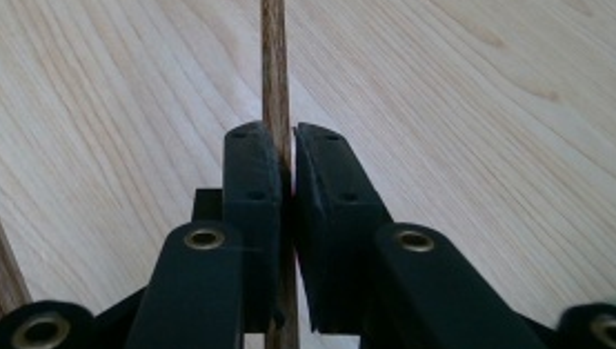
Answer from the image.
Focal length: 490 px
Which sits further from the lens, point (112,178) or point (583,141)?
Point (583,141).
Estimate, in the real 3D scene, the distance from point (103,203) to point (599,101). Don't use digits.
Twenty-two centimetres.
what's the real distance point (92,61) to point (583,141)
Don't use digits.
Twenty-one centimetres.
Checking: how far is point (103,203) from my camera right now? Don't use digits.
Sixteen centimetres.
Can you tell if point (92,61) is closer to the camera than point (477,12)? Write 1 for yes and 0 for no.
1
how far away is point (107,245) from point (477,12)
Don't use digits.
Twenty centimetres.
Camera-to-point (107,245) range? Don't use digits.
Fifteen centimetres.
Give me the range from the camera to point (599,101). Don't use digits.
Twenty-three centimetres.
